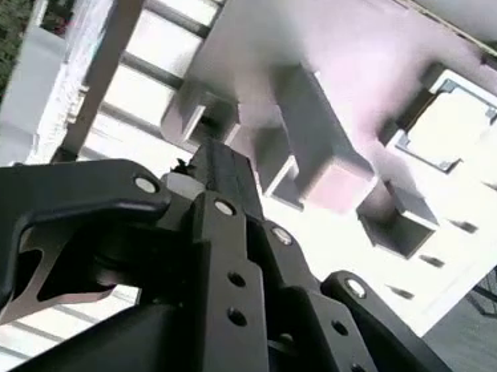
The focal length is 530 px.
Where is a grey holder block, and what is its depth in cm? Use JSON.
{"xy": [401, 234], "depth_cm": 39.9}
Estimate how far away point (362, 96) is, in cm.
36.2
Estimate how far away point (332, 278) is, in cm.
11.7
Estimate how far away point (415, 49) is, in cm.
34.3
